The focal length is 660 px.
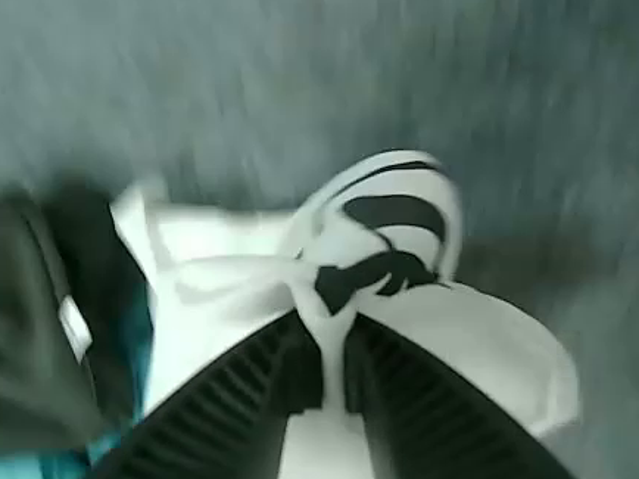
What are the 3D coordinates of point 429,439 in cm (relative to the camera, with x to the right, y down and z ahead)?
(1.6, 2.9, 9.6)

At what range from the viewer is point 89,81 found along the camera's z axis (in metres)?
0.319

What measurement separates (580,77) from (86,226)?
8.75 inches

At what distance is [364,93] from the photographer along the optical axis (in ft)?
0.909

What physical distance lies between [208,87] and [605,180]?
0.173 m

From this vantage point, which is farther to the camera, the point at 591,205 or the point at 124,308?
the point at 124,308

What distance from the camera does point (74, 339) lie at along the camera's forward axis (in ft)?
0.876

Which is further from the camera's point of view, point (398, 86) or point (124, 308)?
point (124, 308)

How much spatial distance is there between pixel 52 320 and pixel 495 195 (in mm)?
179

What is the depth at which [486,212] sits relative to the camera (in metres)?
0.264

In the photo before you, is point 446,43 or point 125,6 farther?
point 125,6

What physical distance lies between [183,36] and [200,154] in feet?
0.175

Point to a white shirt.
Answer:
(385, 227)

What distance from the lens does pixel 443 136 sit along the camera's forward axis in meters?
0.268

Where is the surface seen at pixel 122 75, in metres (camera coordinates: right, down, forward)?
(-0.091, -0.076, 0.313)

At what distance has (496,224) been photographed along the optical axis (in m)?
0.263

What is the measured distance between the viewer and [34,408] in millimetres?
258

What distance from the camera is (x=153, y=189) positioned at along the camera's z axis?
1.018ft
